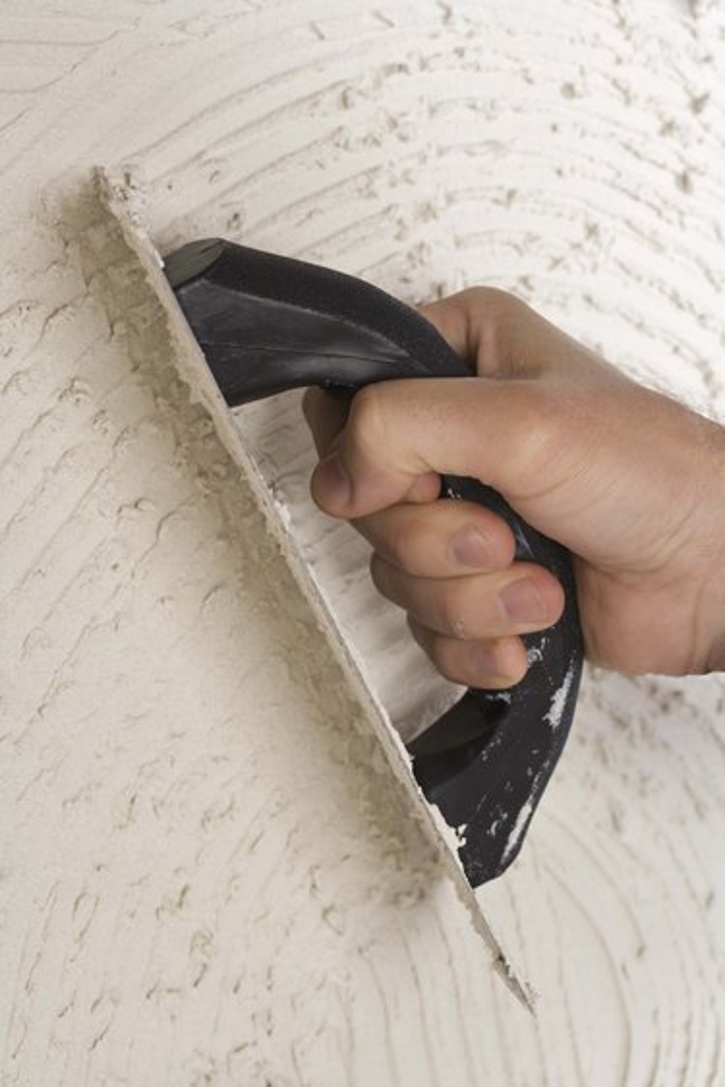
the trowel at pixel (341, 356) len ... 24.0 cm
